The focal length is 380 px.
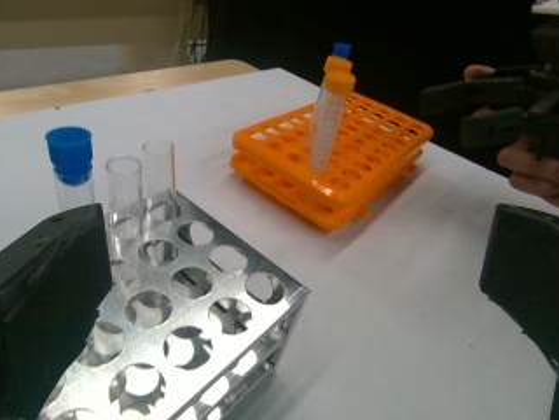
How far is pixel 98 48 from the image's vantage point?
1599 millimetres

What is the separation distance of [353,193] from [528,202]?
0.974 ft

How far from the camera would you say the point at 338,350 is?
24.9 cm

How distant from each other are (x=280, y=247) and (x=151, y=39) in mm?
1750

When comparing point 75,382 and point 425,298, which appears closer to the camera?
point 75,382

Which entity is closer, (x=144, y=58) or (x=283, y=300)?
(x=283, y=300)

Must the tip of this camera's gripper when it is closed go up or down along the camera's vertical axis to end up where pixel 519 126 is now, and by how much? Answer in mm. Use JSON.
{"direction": "up", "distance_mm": 60}

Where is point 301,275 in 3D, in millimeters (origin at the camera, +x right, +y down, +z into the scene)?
(16, 50, 294)

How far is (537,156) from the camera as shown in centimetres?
32.6

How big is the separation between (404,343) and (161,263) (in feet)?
0.597

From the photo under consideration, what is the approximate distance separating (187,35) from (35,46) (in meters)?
0.667

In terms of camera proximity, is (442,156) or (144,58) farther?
(144,58)

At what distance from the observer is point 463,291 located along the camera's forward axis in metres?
0.324

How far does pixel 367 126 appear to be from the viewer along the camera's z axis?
16.79 inches

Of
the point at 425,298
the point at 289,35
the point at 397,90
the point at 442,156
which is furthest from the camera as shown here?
the point at 289,35

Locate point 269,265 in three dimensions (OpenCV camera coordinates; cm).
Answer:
(-0.5, 2.7, 18.8)

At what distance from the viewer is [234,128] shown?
0.456 meters

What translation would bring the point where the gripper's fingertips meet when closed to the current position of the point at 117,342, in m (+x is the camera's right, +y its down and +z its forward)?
(-0.064, 0.048, 0.029)

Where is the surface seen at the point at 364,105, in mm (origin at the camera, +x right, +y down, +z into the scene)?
(104, -129, 479)

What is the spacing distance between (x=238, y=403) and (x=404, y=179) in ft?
1.095

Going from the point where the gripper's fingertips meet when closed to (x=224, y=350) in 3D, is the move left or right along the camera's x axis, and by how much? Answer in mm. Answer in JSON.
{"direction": "left", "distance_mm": 24}

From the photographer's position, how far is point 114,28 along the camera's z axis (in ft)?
5.220

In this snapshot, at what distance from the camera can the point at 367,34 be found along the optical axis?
1181mm

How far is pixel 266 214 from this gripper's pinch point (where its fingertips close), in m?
0.231

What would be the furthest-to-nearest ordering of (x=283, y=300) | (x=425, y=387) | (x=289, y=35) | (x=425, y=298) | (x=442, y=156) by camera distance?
1. (x=289, y=35)
2. (x=442, y=156)
3. (x=425, y=298)
4. (x=425, y=387)
5. (x=283, y=300)

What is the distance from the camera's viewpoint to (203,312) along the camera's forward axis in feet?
0.514

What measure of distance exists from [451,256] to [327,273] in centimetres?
13.3
